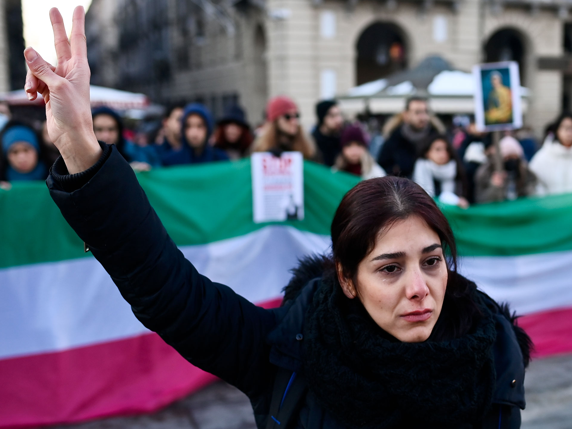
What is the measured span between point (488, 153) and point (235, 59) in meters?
23.5

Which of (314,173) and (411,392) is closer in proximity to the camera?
(411,392)

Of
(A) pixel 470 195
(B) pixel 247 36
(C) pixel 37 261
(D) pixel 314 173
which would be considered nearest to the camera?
(C) pixel 37 261

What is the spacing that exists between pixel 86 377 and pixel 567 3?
28710 mm

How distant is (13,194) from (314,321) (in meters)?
2.85

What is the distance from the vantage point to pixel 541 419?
3795 millimetres

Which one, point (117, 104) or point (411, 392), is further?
point (117, 104)

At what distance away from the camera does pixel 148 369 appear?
412 centimetres

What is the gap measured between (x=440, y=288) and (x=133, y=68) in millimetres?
54181

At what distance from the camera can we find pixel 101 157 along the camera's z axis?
135 centimetres

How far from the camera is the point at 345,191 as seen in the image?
457 cm

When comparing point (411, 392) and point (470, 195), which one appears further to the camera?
point (470, 195)

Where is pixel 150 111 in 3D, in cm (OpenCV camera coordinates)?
(-529, -401, 2465)

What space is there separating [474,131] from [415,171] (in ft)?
9.22

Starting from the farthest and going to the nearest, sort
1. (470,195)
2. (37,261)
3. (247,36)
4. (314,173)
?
(247,36)
(470,195)
(314,173)
(37,261)

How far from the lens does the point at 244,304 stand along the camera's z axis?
173cm

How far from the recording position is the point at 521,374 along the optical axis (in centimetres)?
162

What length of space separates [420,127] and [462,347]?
4501mm

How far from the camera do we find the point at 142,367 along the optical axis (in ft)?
13.5

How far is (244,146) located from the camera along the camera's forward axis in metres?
6.35

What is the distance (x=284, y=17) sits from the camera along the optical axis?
75.5ft

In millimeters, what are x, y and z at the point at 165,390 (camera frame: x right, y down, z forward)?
(-786, 1152, 4143)

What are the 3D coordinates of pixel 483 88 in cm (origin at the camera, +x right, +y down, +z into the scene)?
(174, -111, 545)
